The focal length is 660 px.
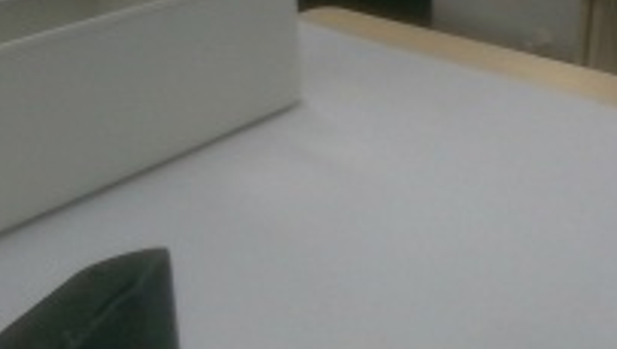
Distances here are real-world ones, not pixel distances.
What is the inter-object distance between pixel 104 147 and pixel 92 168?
0.014 m

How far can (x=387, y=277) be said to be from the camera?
11.74 inches

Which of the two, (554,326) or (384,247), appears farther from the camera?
(384,247)

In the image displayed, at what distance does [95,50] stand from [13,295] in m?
0.131

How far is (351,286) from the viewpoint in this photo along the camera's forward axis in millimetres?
296

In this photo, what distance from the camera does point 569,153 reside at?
1.224ft

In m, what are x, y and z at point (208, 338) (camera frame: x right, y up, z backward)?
(-0.041, -0.069, -0.279)

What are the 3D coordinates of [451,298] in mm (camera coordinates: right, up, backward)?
(62, -54, -278)

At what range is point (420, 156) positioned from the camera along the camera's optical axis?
0.392 m

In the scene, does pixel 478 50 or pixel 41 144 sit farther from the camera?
pixel 478 50

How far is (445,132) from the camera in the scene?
0.414 m

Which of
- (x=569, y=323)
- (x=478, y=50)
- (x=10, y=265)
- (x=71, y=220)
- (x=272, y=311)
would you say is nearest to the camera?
(x=569, y=323)

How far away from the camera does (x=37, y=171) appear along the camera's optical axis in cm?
36.7

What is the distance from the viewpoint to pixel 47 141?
1.198 ft

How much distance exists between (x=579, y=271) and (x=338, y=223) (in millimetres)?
122

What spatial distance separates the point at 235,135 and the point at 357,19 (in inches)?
10.63

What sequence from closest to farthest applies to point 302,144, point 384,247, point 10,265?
point 384,247
point 10,265
point 302,144

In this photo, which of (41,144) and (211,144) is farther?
(211,144)

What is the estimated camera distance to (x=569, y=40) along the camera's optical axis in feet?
7.101

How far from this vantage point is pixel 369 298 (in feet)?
0.939

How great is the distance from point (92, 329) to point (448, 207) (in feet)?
0.935

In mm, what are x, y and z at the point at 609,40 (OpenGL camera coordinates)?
(832, 372, -1767)

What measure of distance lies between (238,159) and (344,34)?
0.221m
